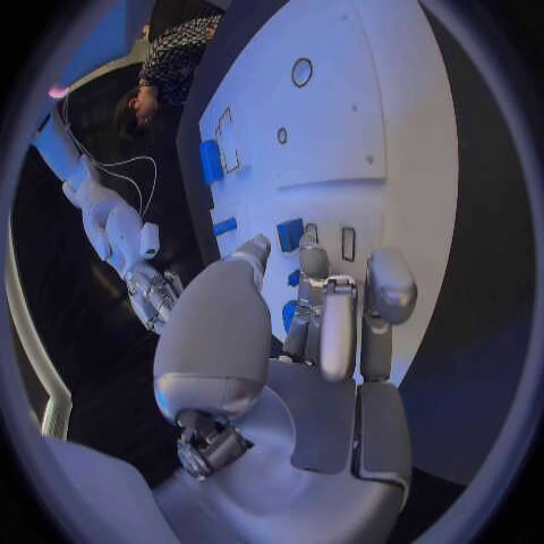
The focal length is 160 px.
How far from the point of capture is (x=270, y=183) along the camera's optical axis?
6.43 inches

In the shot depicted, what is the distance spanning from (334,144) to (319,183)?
0.03 meters

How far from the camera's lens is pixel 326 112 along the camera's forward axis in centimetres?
8.8

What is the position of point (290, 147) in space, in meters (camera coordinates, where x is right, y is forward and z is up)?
(0.015, 0.123, 0.091)

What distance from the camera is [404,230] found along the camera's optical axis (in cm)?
8.3

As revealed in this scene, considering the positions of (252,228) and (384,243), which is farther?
(252,228)

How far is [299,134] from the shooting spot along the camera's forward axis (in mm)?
111

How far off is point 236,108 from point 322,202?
0.472ft

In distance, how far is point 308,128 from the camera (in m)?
0.10

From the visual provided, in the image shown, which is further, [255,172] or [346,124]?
[255,172]

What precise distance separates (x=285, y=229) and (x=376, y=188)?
0.265 ft

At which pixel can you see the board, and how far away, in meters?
(385, 126), 0.068 meters

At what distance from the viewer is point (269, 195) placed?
17.2cm

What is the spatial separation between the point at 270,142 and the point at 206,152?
0.14m

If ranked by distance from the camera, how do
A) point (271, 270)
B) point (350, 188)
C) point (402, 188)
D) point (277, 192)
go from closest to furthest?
point (402, 188) < point (350, 188) < point (277, 192) < point (271, 270)

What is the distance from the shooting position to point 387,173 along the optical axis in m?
0.08

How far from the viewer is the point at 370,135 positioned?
74 millimetres

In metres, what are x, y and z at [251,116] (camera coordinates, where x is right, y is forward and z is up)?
(-0.026, 0.140, 0.142)
